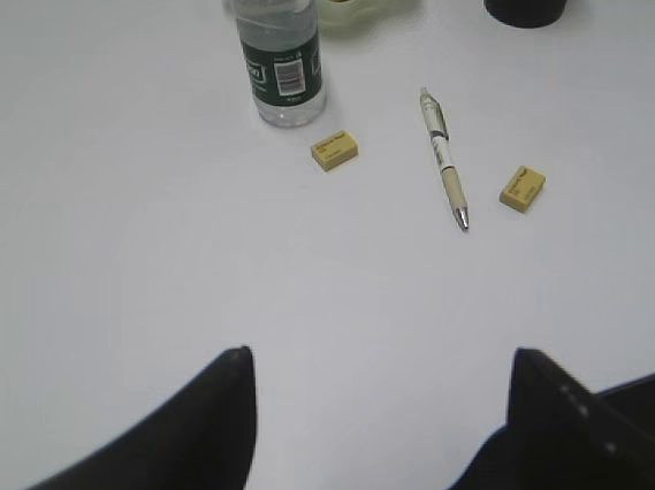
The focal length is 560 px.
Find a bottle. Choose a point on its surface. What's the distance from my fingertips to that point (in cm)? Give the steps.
Where the fingertips would meet: pixel (379, 385), depth ≈ 12.0 cm
Bottle: pixel (274, 10), depth ≈ 38.5 cm
Ahead = object depth − fingertip depth = 38.5 − 12.0 = 26.5 cm
Right of the fingertips ≈ -6.6 cm
Down from the fingertips ≈ -18.4 cm
Total distance = √(ahead² + right² + down²) = √(26.5² + (-6.6)² + (-18.4)²) = 32.9 cm
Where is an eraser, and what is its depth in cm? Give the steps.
Location: (523, 189)
Edges: (510, 181), (535, 197)
Size in pixels = √((535 − 510)² + (197 − 181)²) = 30 px
Physical size ≈ 2.2 cm
Distance = focal length × physical size / size in pixels = 560 × 2.2 / 30 = 41.1 cm
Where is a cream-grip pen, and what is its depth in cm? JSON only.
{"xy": [431, 107], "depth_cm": 46.8}
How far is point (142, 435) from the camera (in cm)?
8.4
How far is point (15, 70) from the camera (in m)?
0.515
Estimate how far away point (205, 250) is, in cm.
40.1
